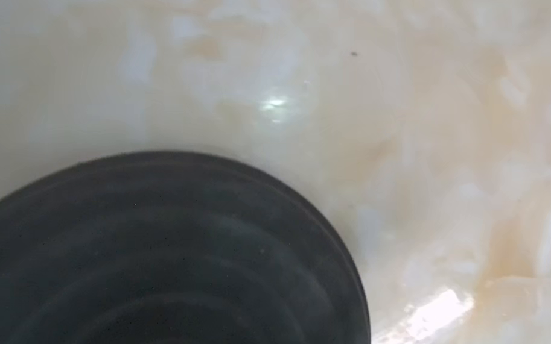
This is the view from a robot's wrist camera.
Estimate the distance between the camera and the spot at pixel (394,270). Give it in centimeters. Answer: It's roughly 13.4 centimetres from the lens.
What depth would a depth sensor at the camera report for the spot at pixel (399,298)? Give it in centimeters. Answer: I'd say 13.4 centimetres.
Distance of the spot at pixel (367,108) from the lens? Give it in centimeters. Answer: Its depth is about 13.1 centimetres.
